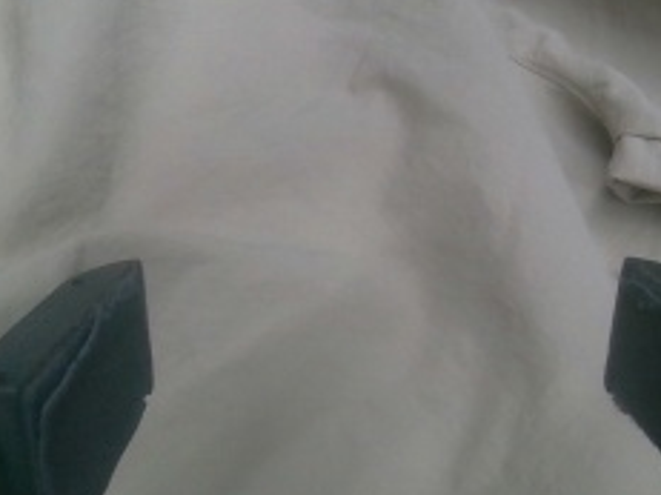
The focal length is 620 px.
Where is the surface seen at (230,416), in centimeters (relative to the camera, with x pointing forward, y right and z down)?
(15.7, -2.6, 4.3)

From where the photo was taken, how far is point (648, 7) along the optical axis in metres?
0.25

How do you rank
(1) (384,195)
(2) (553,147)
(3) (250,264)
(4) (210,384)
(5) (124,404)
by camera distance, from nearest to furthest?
(5) (124,404) < (4) (210,384) < (3) (250,264) < (1) (384,195) < (2) (553,147)

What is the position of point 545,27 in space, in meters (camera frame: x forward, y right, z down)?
(0.260, 0.089, -0.092)

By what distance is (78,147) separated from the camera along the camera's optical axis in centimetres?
19.5

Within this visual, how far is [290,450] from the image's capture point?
0.15 metres

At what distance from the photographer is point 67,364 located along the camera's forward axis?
6.8 cm

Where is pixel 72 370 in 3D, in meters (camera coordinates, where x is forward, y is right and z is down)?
(0.069, -0.029, 0.014)

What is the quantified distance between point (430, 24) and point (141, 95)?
0.12 m

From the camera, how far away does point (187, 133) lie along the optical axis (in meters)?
0.20

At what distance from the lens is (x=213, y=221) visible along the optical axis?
0.19 metres

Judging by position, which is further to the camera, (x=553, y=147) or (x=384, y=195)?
(x=553, y=147)

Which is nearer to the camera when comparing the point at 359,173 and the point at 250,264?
the point at 250,264

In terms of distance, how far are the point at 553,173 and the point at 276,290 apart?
0.11 metres

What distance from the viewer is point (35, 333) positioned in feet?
0.23

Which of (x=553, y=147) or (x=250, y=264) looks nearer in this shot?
(x=250, y=264)

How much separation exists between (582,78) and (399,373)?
146 millimetres

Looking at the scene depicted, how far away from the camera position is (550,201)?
211 millimetres

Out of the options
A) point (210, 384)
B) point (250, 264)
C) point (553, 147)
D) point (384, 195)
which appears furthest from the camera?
point (553, 147)

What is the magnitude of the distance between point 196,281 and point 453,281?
0.251ft

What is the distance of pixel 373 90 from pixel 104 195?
0.10 meters

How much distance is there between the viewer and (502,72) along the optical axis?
0.24m

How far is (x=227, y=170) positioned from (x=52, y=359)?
13.8 centimetres
